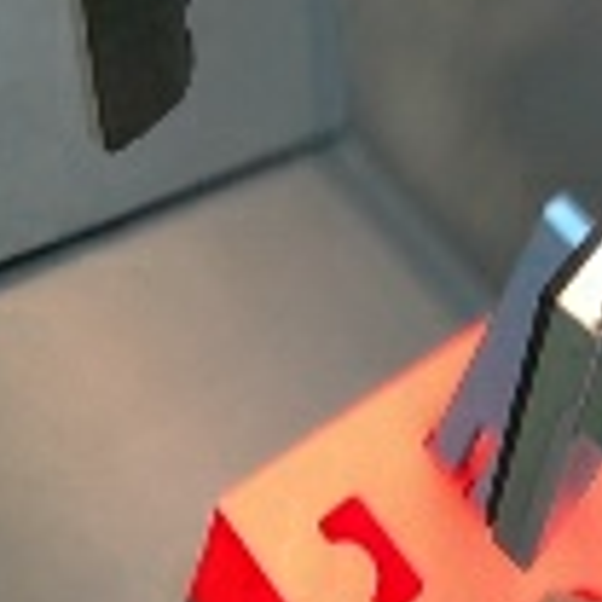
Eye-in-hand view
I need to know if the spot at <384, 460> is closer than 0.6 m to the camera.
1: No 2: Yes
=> 2
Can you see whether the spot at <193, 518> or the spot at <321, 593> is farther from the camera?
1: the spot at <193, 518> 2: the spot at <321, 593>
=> 1
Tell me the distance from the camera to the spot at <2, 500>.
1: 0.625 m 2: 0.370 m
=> 2
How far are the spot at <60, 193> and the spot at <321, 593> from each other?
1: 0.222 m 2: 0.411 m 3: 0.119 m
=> 1
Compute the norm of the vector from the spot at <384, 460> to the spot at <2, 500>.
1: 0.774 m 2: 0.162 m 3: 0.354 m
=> 2
